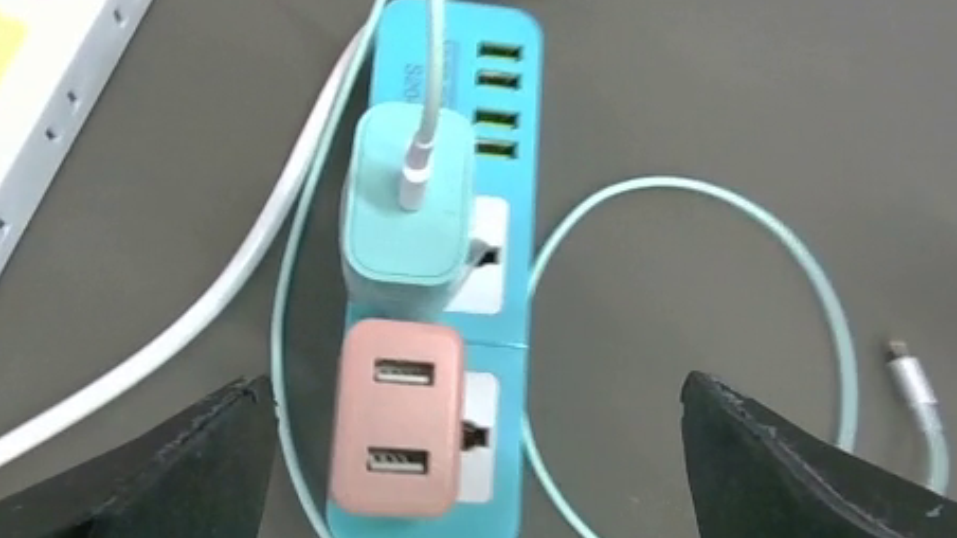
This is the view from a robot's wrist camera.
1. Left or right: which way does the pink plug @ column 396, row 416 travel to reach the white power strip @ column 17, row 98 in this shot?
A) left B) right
A
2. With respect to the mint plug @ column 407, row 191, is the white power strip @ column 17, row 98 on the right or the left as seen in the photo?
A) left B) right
A
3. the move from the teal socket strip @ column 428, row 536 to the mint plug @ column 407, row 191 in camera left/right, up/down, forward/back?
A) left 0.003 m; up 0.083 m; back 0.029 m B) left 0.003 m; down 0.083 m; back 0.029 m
A
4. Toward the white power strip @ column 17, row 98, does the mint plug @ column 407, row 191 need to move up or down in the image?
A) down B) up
B
